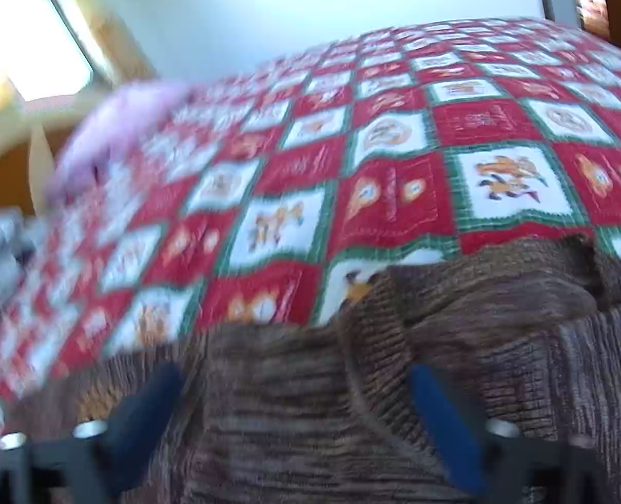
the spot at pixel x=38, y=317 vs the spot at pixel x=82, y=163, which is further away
spot at pixel x=82, y=163

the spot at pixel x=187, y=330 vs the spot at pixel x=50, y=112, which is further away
spot at pixel x=50, y=112

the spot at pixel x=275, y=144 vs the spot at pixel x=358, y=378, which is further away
spot at pixel x=275, y=144

